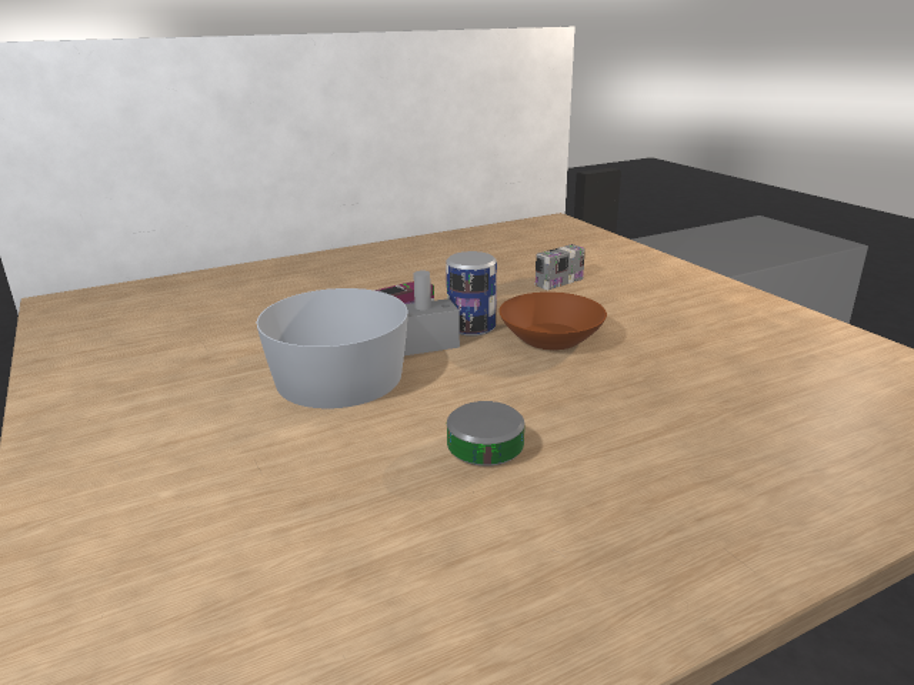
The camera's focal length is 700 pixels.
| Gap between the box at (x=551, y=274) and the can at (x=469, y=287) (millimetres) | 163 |
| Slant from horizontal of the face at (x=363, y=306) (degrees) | 83 |
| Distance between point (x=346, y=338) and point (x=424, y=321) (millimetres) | 118 |
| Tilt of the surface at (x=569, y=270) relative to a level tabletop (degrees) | 90 |
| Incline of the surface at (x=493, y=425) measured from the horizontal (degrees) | 0 |
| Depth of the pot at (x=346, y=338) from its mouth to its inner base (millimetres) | 87 |
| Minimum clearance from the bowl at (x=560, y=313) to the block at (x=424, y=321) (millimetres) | 61 |
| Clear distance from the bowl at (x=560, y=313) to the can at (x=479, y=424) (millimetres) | 183 |
